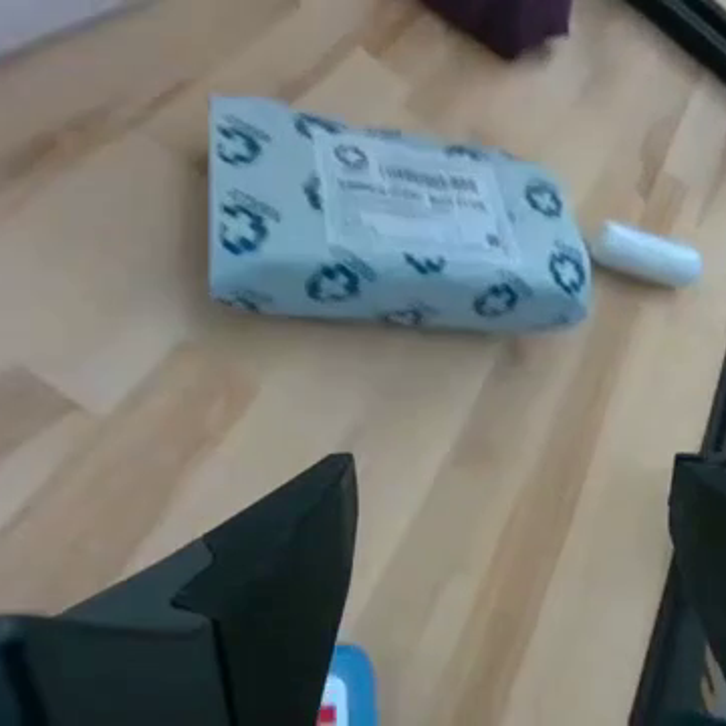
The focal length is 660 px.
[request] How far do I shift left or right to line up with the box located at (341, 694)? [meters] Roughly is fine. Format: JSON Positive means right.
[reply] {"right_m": -0.05}
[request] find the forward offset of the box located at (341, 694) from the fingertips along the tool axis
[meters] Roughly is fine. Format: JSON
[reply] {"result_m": 0.08}
